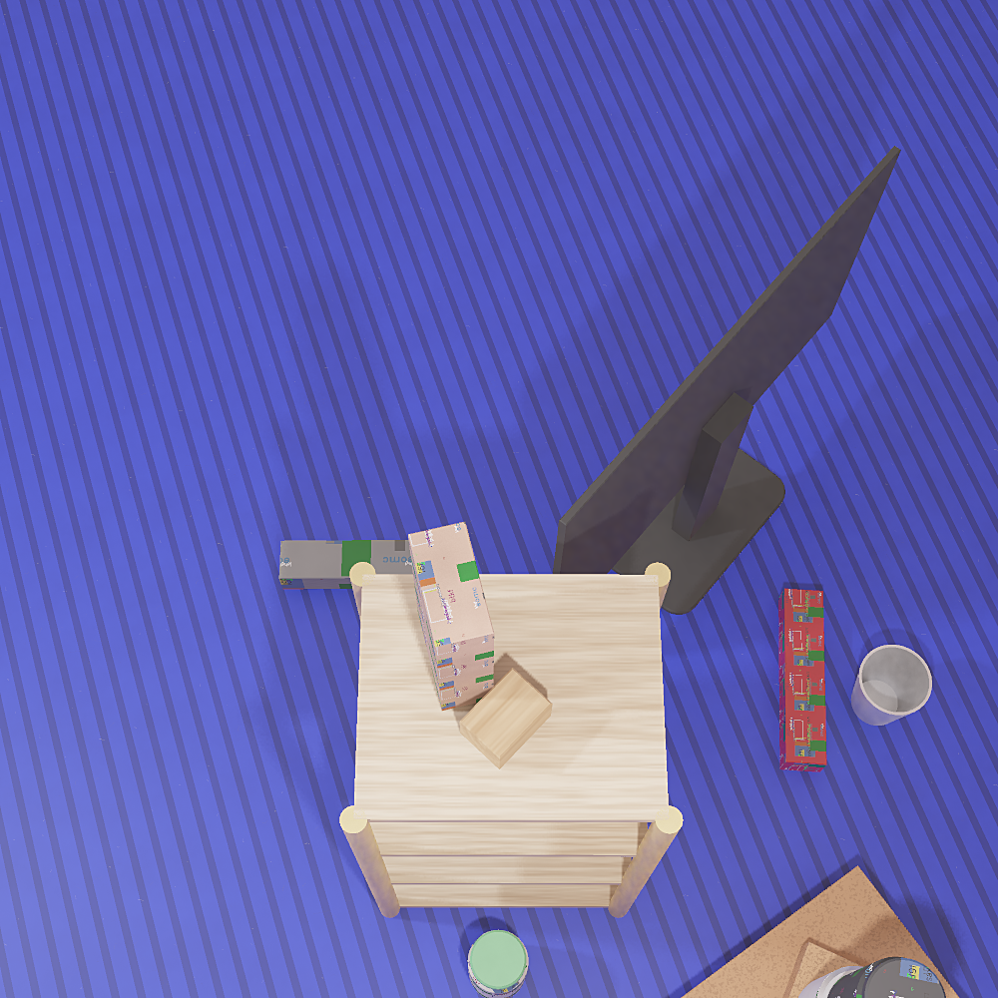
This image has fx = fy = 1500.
The jar seen at (497,964) is it farther from camera than the block seen at (505,718)? Answer yes or no. Answer: Yes
camera to the monitor seen at (714,432) distance pls
Answer in a sentence. Answer: The distance from the camera to the monitor seen at (714,432) is 1.51 meters.
Compute the norm of the vector from the monitor seen at (714,432) to the box seen at (337,561). Answer in a sentence. Answer: The segment joining the monitor seen at (714,432) and the box seen at (337,561) has a length of 0.47 meters.
Estimate the camera's range to the surface at (938,221). Answer in a sentence. Answer: Along the camera's viewing axis, the surface at (938,221) is 1.95 meters out.
